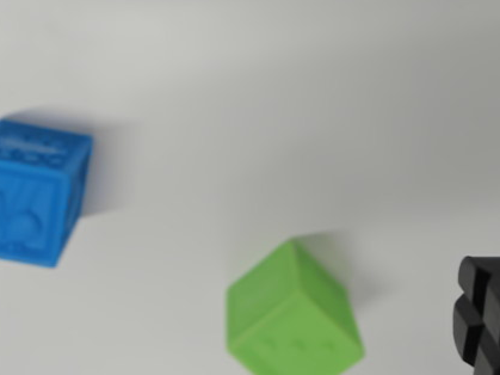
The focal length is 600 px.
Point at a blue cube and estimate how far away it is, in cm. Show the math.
Position in the image: (23, 173)
Edge pixels: (6, 259), (31, 126)
Apparent size = sqrt((31 - 6)**2 + (259 - 126)**2) = 135 px
Actual size ~ 7.2 cm
Distance = focal length * actual size / apparent size = 600 * 7.2 / 135 = 32.0 cm
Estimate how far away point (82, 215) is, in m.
0.359
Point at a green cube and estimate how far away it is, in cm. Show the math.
Position in the image: (290, 325)
Edge pixels: (244, 277), (340, 373)
Apparent size = sqrt((340 - 244)**2 + (373 - 277)**2) = 136 px
Actual size ~ 7.4 cm
Distance = focal length * actual size / apparent size = 600 * 7.4 / 136 = 32.6 cm
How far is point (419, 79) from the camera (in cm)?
33.3
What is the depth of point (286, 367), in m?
0.329
